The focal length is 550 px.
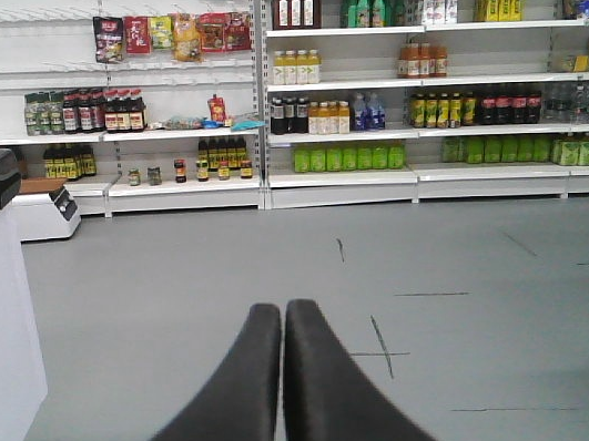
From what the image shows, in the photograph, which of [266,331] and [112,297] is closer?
[266,331]

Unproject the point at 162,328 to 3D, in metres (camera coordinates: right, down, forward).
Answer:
(-0.471, 0.386, 1.968)

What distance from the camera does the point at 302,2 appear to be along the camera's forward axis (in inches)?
116.69

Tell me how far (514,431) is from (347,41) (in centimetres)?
249.0

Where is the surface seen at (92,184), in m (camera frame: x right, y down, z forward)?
(-1.204, -0.216, 3.255)

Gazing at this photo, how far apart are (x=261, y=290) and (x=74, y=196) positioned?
1.48 metres

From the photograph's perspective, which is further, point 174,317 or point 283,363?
point 174,317

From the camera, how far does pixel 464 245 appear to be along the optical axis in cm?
264.8

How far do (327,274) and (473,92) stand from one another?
5.587ft

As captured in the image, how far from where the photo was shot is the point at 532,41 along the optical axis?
3389mm

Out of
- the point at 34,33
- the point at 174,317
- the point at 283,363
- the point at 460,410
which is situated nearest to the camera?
the point at 283,363

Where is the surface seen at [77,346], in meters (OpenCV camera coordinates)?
(-0.733, 0.424, 1.862)

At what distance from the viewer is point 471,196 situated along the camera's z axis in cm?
332.0

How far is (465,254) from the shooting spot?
2560 mm

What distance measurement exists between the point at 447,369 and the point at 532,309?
0.55m

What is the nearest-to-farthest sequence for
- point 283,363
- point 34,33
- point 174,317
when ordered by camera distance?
point 283,363 → point 174,317 → point 34,33

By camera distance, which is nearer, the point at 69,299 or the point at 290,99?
the point at 69,299

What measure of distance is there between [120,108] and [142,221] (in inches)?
25.85

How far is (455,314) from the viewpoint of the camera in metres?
2.04

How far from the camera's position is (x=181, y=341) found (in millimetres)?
1877

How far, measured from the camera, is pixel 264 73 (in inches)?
131.79

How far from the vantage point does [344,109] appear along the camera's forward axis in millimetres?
3164

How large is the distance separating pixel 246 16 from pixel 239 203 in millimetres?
1118
